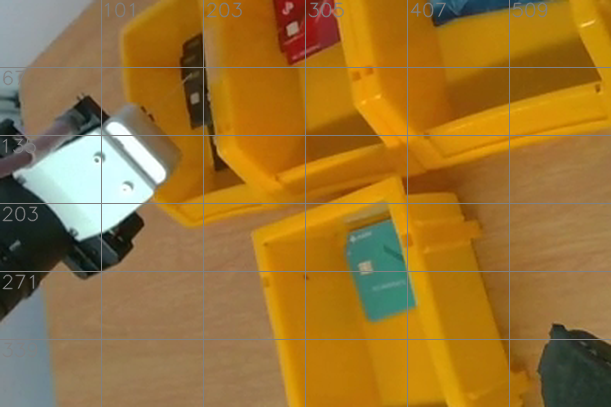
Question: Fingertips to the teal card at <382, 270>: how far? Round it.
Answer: 33 centimetres away.

